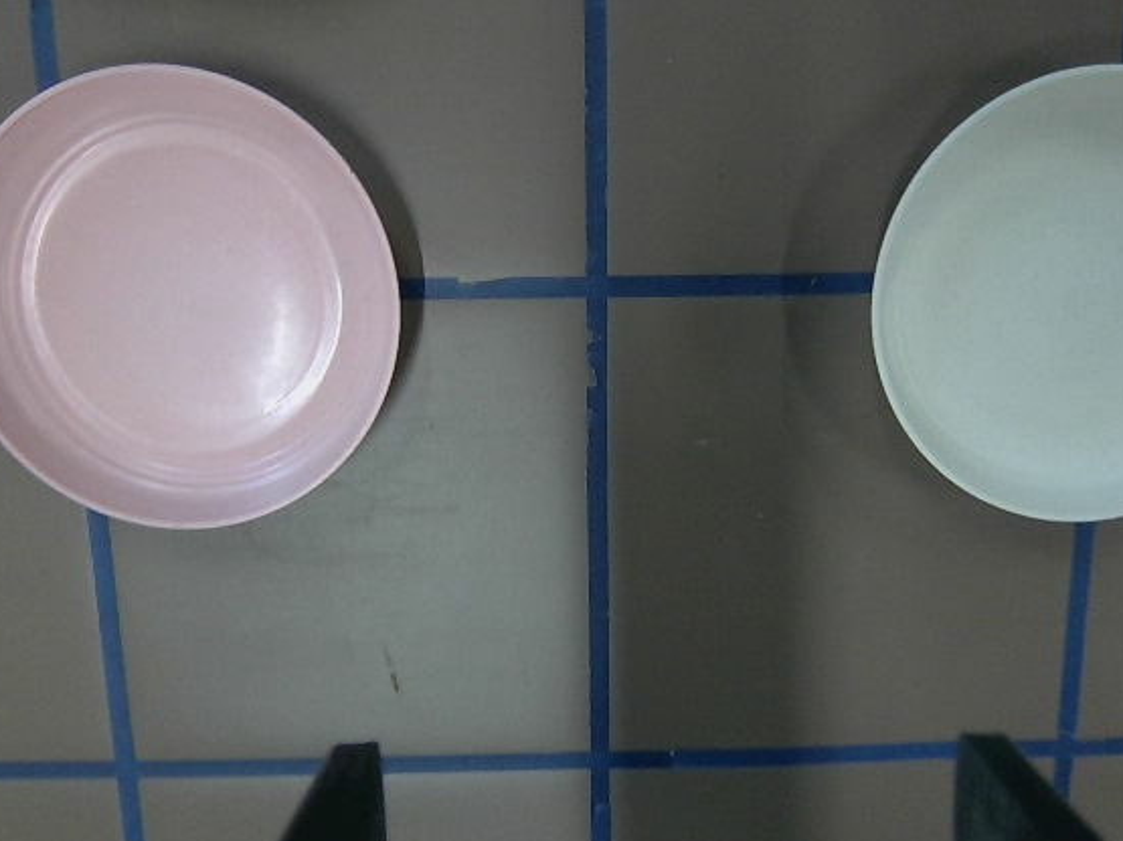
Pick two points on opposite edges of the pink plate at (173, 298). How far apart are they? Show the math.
Actual span ≈ 20.5 cm
Edge pixels: (62, 83), (275, 508)
Span in the image = √((275 − 62)² + (508 − 83)²) = 475 px
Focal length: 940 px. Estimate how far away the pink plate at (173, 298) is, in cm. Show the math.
Depth = focal length × actual span / span in the image = 940 × 20.5 / 475 = 40.6 cm
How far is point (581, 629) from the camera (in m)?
0.473
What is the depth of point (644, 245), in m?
0.436
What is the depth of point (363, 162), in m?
0.426
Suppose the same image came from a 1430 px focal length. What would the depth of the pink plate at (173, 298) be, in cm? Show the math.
Depth = focal length × actual span / span in the image = 1430 × 20.5 / 475 = 61.7 cm
